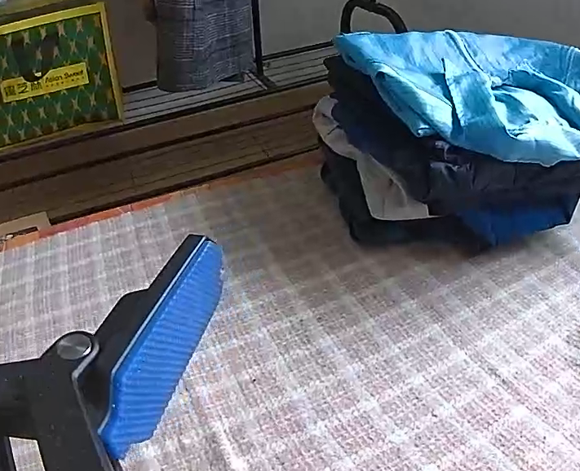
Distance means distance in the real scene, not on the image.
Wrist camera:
The straight-line distance between pixel column 26, row 29 and pixel column 192, row 17 is 37 cm.
As far as I can tell, pixel column 192, row 17 is 89 cm from the camera.
The difference in camera distance, pixel column 26, row 29 minus pixel column 534, row 94, is 37 cm.
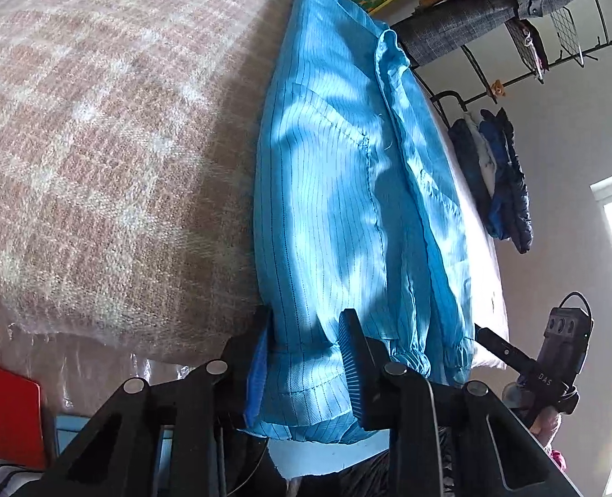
The straight-line distance between pixel column 410, row 312 and pixel column 516, row 112 is 189 cm.
As far as I can tell, pixel column 516, row 112 is 123 cm from the camera.
The difference in camera distance, pixel column 241, row 136 minus pixel column 90, row 215, is 6 cm.
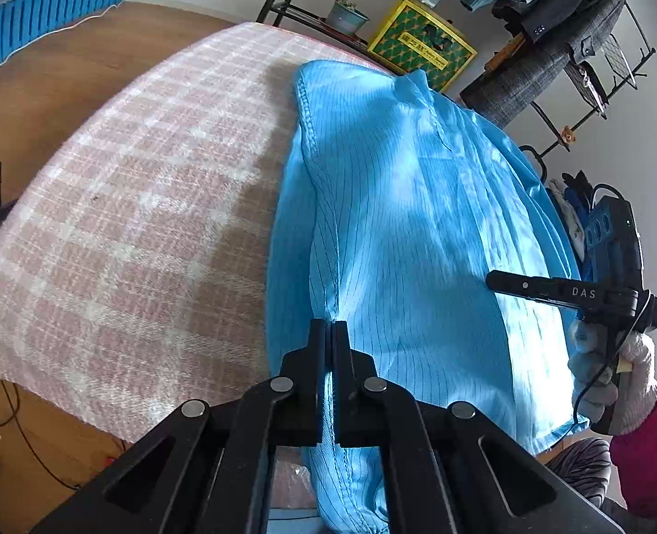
The straight-line distance between pixel column 147, row 217 and pixel column 369, row 236 is 15 cm.
As far as I can tell, pixel column 466, row 130 is 45 cm from the camera.
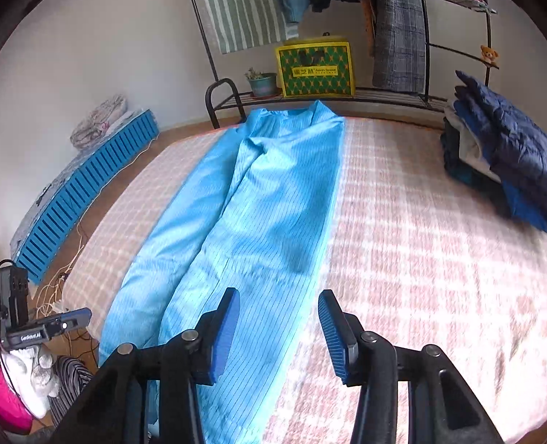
The straight-line distance between pixel column 202, row 209 and pixel column 109, row 190 is 156 cm.
As far as I can tell, pixel column 202, row 209 is 36 cm from the camera.
